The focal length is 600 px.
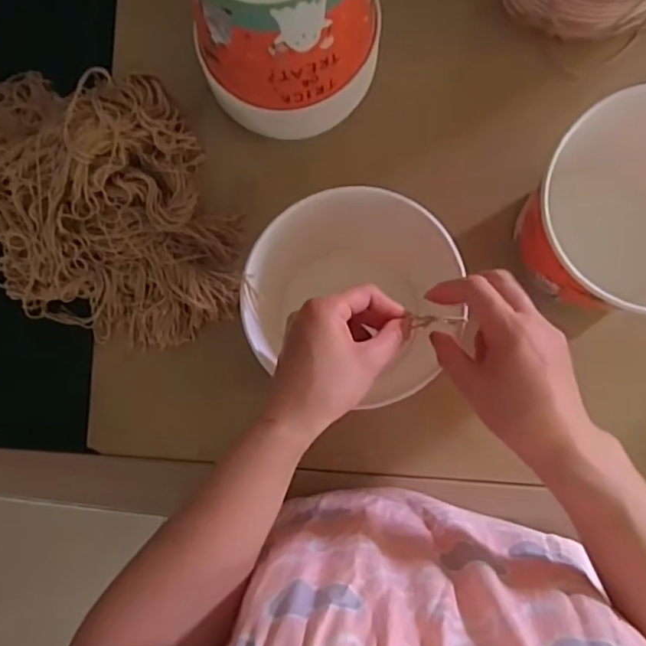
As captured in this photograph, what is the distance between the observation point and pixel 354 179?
2.411 feet

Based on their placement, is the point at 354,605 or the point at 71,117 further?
the point at 71,117

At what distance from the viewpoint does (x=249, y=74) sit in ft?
1.605

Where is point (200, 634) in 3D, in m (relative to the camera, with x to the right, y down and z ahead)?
(-0.075, 0.186, 0.347)

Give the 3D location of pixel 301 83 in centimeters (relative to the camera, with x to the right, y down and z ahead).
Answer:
(-2.0, -19.7, 50.4)

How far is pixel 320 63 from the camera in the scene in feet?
1.602

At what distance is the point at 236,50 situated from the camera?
468mm

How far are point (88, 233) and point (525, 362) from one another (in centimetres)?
38.6

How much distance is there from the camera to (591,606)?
0.348 meters

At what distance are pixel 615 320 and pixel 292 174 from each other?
334 mm

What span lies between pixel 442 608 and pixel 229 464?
14.5cm

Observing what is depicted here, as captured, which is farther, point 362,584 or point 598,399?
point 598,399

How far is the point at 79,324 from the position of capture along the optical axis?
58.9 centimetres

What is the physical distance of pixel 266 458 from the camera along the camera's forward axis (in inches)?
14.32

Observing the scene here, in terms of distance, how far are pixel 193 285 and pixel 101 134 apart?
154 mm

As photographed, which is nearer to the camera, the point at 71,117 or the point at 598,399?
the point at 71,117

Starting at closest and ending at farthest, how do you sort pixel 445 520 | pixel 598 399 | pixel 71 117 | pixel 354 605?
1. pixel 354 605
2. pixel 445 520
3. pixel 71 117
4. pixel 598 399

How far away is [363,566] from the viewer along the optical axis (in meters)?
0.354

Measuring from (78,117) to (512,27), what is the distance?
1.408ft

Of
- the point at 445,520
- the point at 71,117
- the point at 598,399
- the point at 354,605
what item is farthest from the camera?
the point at 598,399

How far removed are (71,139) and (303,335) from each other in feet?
0.970

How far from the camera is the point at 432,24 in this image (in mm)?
649

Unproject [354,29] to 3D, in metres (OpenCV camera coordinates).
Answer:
(0.022, -0.229, 0.487)
